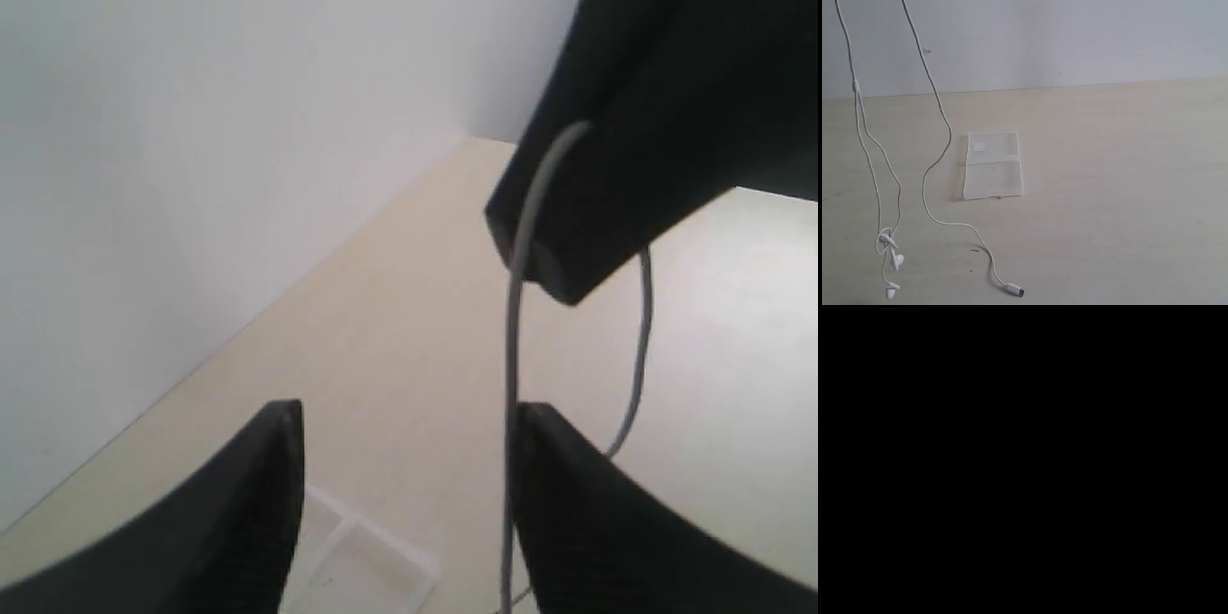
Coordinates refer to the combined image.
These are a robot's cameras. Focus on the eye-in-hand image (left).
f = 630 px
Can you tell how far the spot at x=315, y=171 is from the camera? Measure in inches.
Around 32.5 inches.

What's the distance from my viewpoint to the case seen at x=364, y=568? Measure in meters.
Roughly 0.540 meters.

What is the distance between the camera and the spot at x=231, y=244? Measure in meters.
Depth: 0.744 meters.

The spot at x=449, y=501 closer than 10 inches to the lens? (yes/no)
No

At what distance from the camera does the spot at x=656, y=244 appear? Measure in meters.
The spot at x=656, y=244 sits about 0.825 meters away.

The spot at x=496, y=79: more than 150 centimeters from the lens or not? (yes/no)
No

